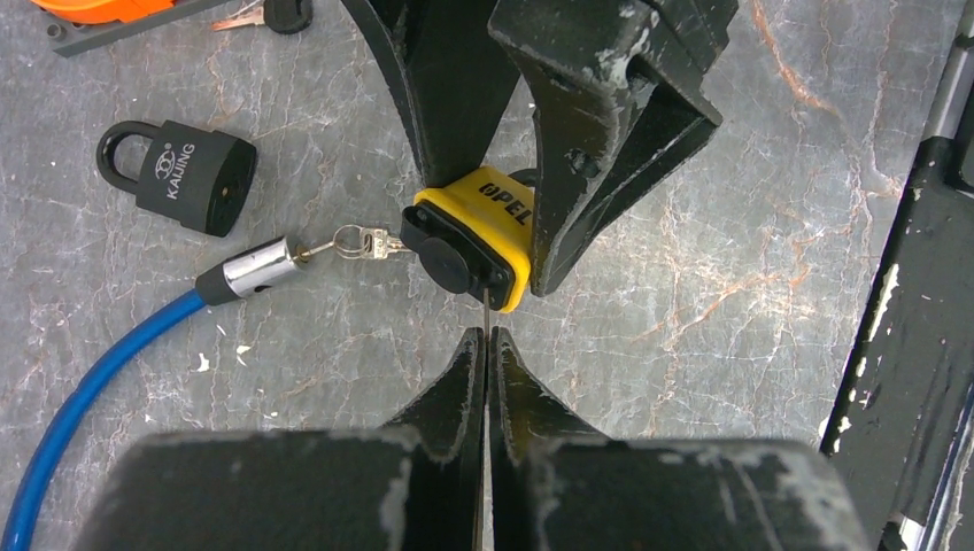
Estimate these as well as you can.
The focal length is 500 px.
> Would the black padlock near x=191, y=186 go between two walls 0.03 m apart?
no
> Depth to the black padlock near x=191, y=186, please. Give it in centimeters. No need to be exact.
approx. 27 cm
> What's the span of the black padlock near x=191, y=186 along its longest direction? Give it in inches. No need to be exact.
approx. 4 in
